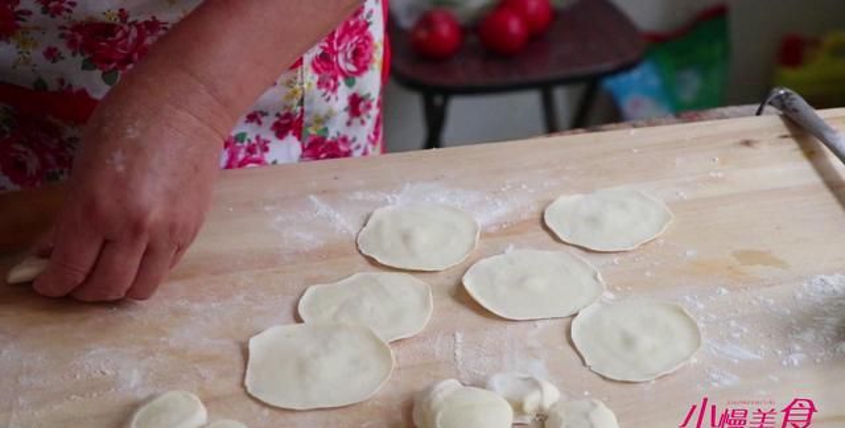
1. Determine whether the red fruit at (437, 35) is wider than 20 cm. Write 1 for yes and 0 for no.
0
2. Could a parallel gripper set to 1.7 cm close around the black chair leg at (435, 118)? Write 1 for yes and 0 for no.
0
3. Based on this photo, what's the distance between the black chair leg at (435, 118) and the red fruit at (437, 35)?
about 13.9 cm
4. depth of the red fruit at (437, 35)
about 210.3 cm
